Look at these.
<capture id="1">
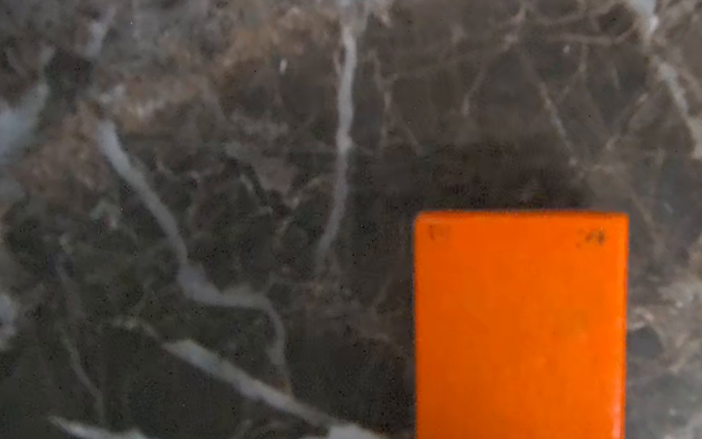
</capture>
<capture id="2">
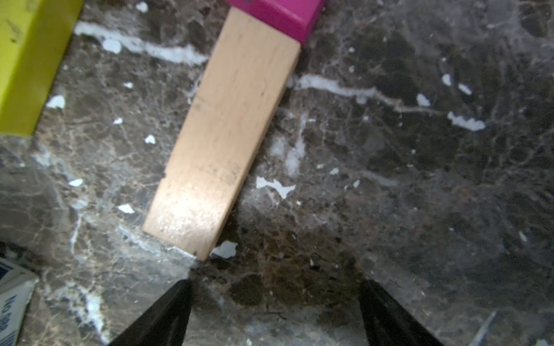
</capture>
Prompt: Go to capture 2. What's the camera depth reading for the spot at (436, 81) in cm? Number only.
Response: 9

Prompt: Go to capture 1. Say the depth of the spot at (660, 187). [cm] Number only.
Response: 9

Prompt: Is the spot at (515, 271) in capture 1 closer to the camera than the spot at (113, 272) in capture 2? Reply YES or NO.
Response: YES

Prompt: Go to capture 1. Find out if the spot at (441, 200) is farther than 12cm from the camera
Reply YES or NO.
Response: NO

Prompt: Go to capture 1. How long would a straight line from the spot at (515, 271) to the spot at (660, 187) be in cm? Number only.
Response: 3

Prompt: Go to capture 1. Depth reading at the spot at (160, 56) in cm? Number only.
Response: 11

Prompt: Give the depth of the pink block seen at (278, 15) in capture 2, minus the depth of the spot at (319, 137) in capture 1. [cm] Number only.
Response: -3

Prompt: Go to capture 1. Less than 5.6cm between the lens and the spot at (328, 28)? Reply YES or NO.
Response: NO

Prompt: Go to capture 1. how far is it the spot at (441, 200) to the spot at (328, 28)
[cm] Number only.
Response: 3

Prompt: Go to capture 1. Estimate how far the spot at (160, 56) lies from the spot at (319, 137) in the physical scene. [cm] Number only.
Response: 3

